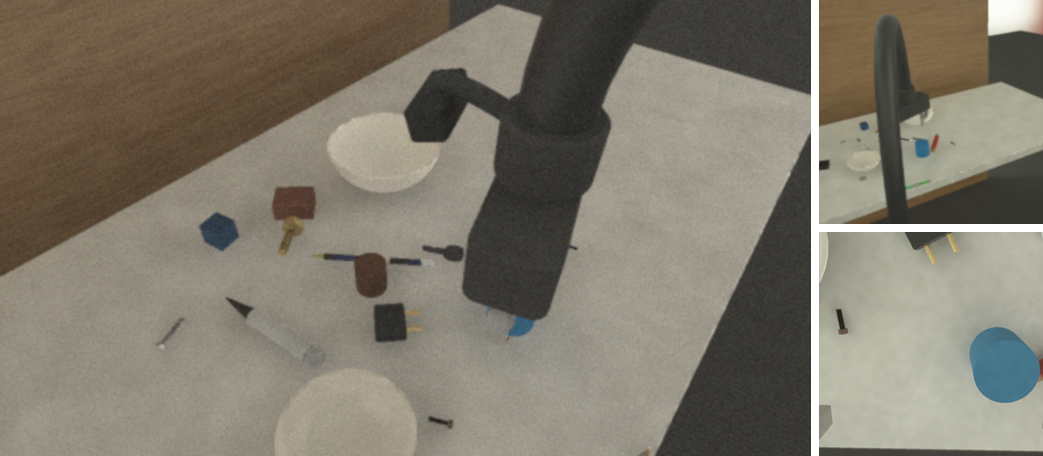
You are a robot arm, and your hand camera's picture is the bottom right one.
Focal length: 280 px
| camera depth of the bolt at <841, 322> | 23.8 centimeters |
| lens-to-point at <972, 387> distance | 25.1 centimeters |
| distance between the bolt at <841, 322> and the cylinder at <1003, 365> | 13.8 centimeters |
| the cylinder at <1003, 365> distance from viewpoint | 19.4 centimeters |
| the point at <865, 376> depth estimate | 25.5 centimeters |
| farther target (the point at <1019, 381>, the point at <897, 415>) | the point at <897, 415> |
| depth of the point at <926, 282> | 23.0 centimeters |
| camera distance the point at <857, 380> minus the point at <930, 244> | 3.8 centimeters |
